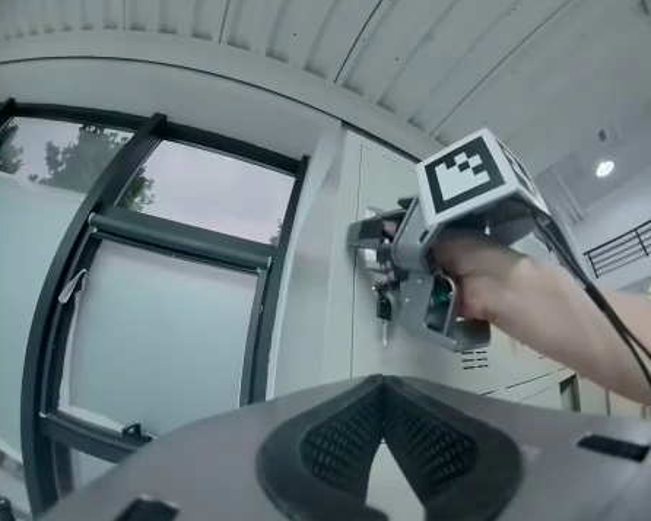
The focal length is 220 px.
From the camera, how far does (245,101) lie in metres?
1.065

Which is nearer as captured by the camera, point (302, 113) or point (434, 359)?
point (434, 359)

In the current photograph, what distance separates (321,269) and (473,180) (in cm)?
21.3

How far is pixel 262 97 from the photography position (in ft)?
3.452

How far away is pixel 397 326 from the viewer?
253 mm

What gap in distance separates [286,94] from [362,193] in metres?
1.138

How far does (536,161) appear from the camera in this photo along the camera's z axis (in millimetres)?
973

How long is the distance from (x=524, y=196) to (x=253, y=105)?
137.7 centimetres

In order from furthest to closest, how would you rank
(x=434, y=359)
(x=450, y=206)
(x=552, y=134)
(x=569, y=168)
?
(x=569, y=168)
(x=552, y=134)
(x=434, y=359)
(x=450, y=206)

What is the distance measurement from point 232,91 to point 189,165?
1.518ft

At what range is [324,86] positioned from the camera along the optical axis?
110.4cm

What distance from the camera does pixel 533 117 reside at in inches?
36.20

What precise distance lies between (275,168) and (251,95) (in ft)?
1.436

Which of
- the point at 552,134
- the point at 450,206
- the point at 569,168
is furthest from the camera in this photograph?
the point at 569,168

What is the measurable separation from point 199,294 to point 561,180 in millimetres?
6408

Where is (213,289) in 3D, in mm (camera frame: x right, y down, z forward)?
(-462, 116, 899)

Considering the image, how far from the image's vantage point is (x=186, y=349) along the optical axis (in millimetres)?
773

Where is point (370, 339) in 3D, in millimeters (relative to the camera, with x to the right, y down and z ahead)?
(47, 89, 235)

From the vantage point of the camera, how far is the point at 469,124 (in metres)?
1.169

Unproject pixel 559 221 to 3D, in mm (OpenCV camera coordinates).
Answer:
(5819, -1082, 3589)

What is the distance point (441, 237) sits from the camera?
0.514 feet

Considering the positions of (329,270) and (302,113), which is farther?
(302,113)
